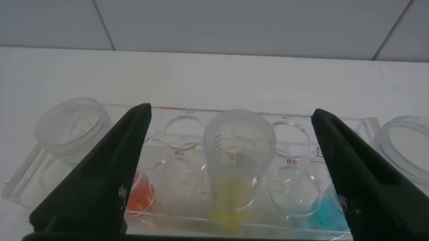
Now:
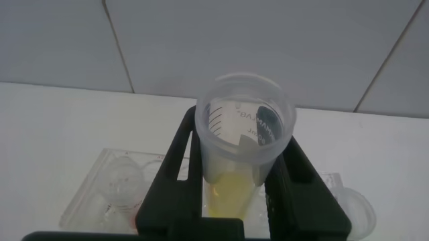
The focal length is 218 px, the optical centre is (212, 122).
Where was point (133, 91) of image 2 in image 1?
[113, 48]
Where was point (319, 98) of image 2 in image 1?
[333, 43]
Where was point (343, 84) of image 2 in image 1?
[363, 23]
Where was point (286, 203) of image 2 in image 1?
on the gripper
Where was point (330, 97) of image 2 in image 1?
[346, 42]
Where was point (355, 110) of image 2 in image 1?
[374, 58]
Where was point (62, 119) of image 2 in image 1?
[27, 81]
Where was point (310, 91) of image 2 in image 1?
[322, 35]
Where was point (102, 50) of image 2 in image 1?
out of view
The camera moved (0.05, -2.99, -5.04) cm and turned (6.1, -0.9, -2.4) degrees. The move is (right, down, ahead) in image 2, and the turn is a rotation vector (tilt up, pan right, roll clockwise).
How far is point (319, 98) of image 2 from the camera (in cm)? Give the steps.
In image 1: (333, 43)
Lens distortion: small
Without the rotation = (333, 43) rotated by (-6.1, 0.9, 2.4) degrees = (336, 73)
Parallax in y = 73 - 98 = -25 px
Pixels from centre = 73 - 122 = -49 px
Depth = (focal length × move down - pixels from centre × move ahead) / parallax = (218 × (-2.99) - (-49) × (-5.04)) / (-25) = (-651.82 - 246.96) / (-25) = -898.78 / (-25) = 36.0 cm
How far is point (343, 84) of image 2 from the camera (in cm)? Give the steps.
In image 1: (363, 23)
Lens distortion: small
Without the rotation = (363, 23) rotated by (-6.1, 0.9, 2.4) degrees = (365, 55)
Parallax in y = 55 - 84 = -29 px
Pixels from centre = 55 - 122 = -67 px
Depth = (focal length × move down - pixels from centre × move ahead) / parallax = (218 × (-2.99) - (-67) × (-5.04)) / (-29) = (-651.82 - 337.68) / (-29) = -989.5 / (-29) = 34.1 cm
